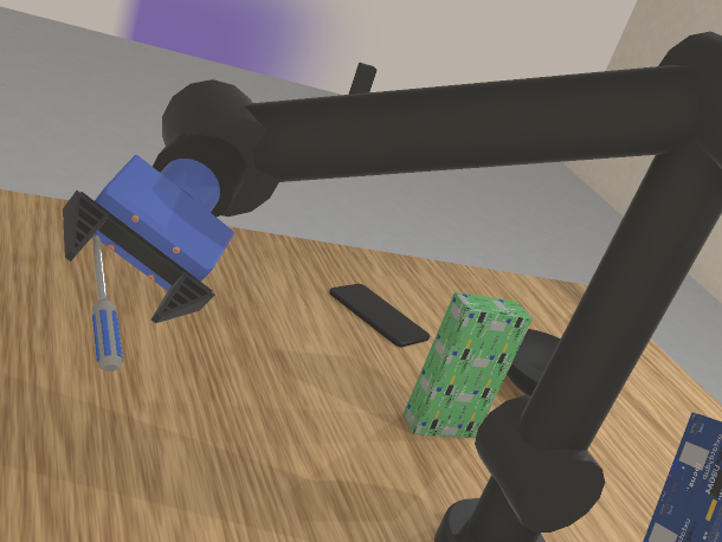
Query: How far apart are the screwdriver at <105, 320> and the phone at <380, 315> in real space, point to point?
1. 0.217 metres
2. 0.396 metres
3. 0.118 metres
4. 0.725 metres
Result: 4
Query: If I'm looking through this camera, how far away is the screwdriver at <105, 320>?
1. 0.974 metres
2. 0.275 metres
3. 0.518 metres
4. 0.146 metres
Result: 3
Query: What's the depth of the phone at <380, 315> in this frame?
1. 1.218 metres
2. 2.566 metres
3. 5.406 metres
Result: 1
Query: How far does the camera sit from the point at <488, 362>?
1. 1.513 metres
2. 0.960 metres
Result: 2
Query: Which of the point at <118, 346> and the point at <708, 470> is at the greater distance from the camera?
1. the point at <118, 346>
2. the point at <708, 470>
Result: 2
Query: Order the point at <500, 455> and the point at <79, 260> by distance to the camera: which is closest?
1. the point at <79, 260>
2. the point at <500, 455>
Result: 2
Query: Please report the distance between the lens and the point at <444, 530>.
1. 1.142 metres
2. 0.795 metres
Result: 2
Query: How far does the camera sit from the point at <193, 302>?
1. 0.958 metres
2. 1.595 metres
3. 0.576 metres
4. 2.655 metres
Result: 3
